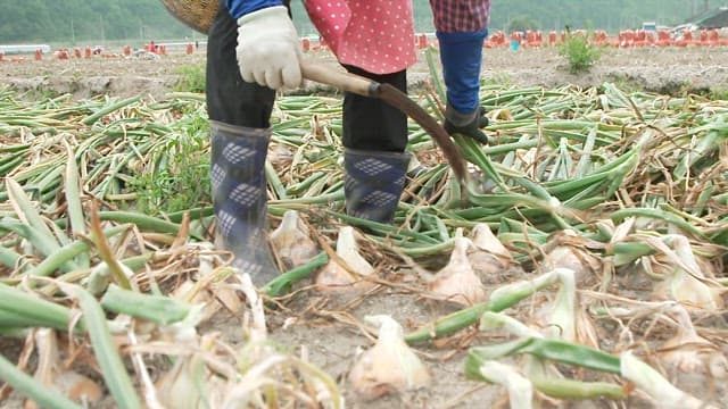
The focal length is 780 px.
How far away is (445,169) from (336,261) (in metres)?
0.63

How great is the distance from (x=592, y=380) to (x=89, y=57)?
1081cm

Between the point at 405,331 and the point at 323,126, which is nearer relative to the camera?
the point at 405,331

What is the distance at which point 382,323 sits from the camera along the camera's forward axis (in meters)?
1.02

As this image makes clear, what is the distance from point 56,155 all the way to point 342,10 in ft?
3.56

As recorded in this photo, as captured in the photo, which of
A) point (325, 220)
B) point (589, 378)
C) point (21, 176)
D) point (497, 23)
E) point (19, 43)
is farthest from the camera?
point (497, 23)

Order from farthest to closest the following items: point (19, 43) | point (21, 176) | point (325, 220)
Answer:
point (19, 43)
point (21, 176)
point (325, 220)

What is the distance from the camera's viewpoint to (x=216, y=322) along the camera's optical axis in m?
1.17

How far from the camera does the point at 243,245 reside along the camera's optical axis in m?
1.35

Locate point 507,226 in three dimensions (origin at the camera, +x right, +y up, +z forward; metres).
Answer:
(0.28, -0.04, 1.52)

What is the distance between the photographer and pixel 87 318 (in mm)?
896

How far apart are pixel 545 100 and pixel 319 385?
209 cm

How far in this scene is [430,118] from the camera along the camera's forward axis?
4.61ft

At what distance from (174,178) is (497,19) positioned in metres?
37.8

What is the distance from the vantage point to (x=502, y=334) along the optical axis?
44.6 inches

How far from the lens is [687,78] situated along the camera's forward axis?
4.59m

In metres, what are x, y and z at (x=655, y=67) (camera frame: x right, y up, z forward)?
(1.96, 0.92, 5.26)

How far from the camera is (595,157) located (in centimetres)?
192

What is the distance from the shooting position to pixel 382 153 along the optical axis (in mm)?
1601

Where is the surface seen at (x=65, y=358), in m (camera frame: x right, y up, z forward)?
(-0.37, -0.19, 0.97)

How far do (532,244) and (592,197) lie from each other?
39 cm

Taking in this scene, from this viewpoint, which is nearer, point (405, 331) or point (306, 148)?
point (405, 331)
